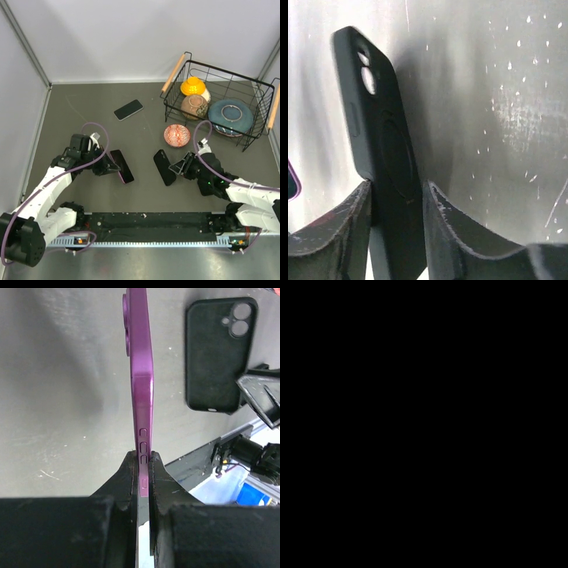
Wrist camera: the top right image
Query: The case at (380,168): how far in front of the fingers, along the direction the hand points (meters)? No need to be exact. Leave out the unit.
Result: 0.01
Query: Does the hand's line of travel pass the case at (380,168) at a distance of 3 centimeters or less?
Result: yes
